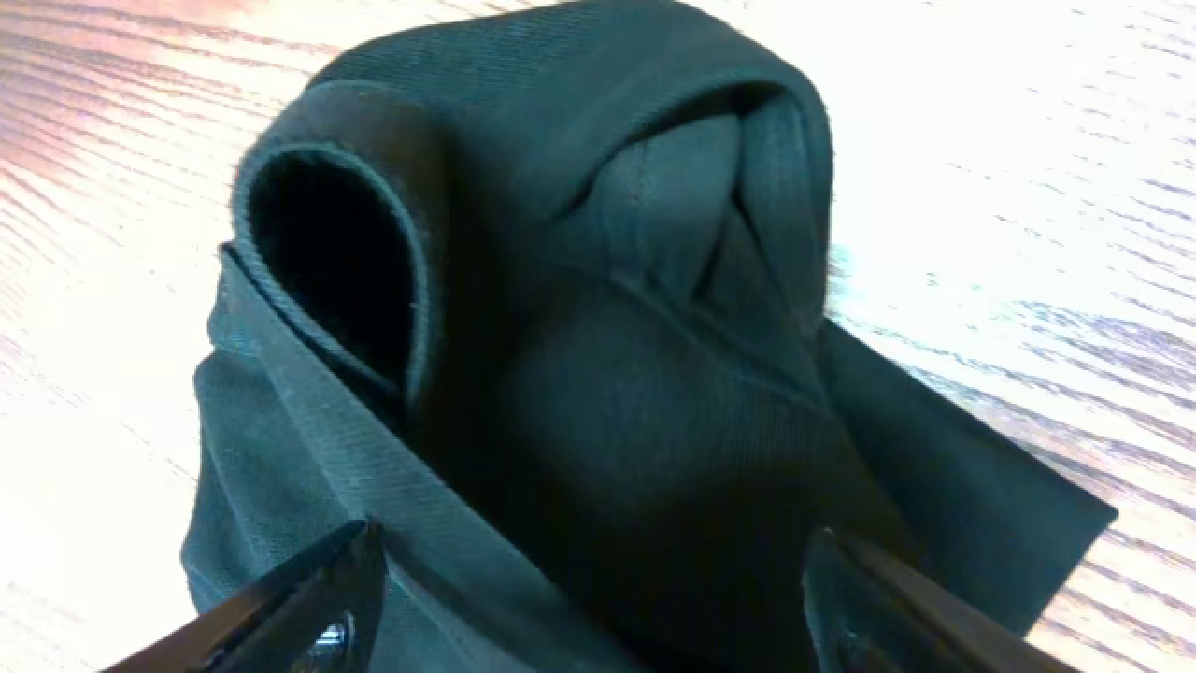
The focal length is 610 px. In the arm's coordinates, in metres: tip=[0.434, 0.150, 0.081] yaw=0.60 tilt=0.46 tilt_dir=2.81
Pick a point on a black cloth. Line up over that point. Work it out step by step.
Black cloth: pixel (570, 357)
Where the gripper would land: (654, 466)
Error right in the image ≈ -0.022 m
Error up in the image ≈ 0.025 m
Image right, in the arm's axes = (cos(yaw), sin(yaw)) = (cos(0.60), sin(0.60)) = (0.825, 0.565)
Image up, in the arm's axes = (-sin(yaw), cos(yaw)) = (-0.565, 0.825)
Move = error right × image right + error up × image up = -0.022 × (0.825, 0.565) + 0.025 × (-0.565, 0.825) = (-0.032, 0.008) m
New position = tip + move = (0.434, 0.150) + (-0.032, 0.008) = (0.402, 0.158) m
Length of the move = √((-0.032)² + 0.008²) = 0.033 m
Already lined up (within 0.02 m)? 0.033 ≥ 0.02, so no
